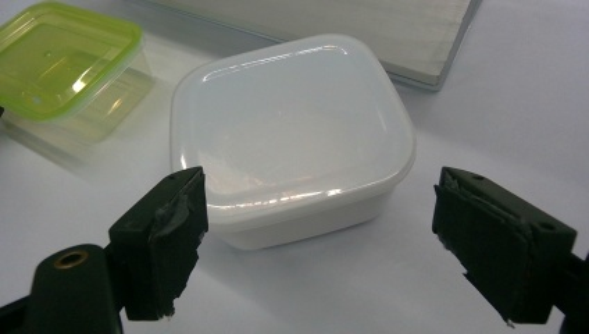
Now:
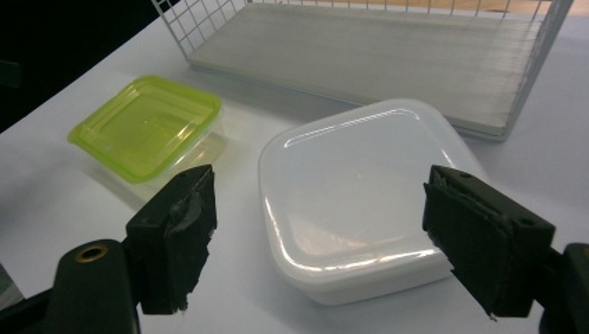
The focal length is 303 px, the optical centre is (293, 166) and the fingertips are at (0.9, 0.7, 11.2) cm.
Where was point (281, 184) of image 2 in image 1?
[194, 121]
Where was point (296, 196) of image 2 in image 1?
[209, 134]
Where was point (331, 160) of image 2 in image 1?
[251, 97]
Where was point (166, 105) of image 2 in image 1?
[73, 35]
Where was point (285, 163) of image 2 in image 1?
[201, 99]
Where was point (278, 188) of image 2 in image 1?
[191, 125]
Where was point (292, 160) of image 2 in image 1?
[209, 96]
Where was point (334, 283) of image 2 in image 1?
[242, 222]
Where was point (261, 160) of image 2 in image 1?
[175, 96]
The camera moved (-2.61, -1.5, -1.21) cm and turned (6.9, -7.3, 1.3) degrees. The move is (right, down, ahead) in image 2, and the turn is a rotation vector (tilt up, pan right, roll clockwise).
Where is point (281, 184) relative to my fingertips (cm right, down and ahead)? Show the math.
In image 1: (194, 121)
Lens distortion: small
Corrected for the turn = (194, 121) rotated by (-6.9, 7.3, -1.3) degrees = (235, 160)
Parallax in x = 235 - 281 = -46 px
Pixels from centre = 235 - 293 = -58 px
Depth = (focal length * move right - pixels from centre * move ahead) / parallax = (303 * (-2.61) - (-58) * (-1.21)) / (-46) = (-790.83 - 70.18) / (-46) = -861.01 / (-46) = 18.7 cm
Right of the camera = (x - centre x) * depth / focal length = (281 - 293) * 18.7 / 303 = -0.7 cm
Down from the camera = (y - centre y) * depth / focal length = (184 - 166) * 18.7 / 303 = 1.1 cm
From the fingertips = (right, down, depth) - fingertips = (-0.7, 1.1, 18.7) - (0.9, 0.7, 11.2) = (-1.6, 0.4, 7.5) cm
Between the fingers? no
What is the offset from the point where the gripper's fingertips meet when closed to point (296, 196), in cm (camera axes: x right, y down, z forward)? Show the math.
In image 1: (209, 134)
Lens distortion: small
Corrected for the turn = (209, 134) rotated by (-6.9, 7.3, -1.3) degrees = (249, 172)
Parallax in x = 249 - 296 = -47 px
Pixels from centre = 249 - 293 = -44 px
Depth = (focal length * move right - pixels from centre * move ahead) / parallax = (303 * (-2.61) - (-44) * (-1.21)) / (-47) = (-790.83 - 53.24) / (-47) = -844.07 / (-47) = 18.0 cm
Right of the camera = (x - centre x) * depth / focal length = (296 - 293) * 18.0 / 303 = 0.2 cm
Down from the camera = (y - centre y) * depth / focal length = (196 - 166) * 18.0 / 303 = 1.8 cm
From the fingertips = (right, down, depth) - fingertips = (0.2, 1.8, 18.0) - (0.9, 0.7, 11.2) = (-0.7, 1.1, 6.8) cm
Between the fingers? no
